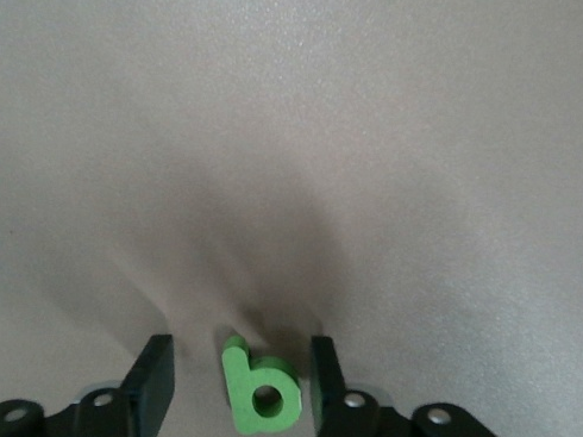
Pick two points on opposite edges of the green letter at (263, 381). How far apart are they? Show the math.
True size ≈ 2.4 cm
Edges: (227, 389), (296, 375)
Apparent size = √((296 - 227)² + (389 - 375)²) = 70 px
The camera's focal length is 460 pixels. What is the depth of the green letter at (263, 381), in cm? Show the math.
Distance = focal length × true size / apparent size = 460 × 2.4 / 70 = 15.8 cm
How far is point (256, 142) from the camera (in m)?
0.148
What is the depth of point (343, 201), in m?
0.150
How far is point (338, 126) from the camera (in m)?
0.146
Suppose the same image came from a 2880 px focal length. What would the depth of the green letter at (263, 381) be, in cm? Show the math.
Distance = focal length × true size / apparent size = 2880 × 2.4 / 70 = 98.7 cm
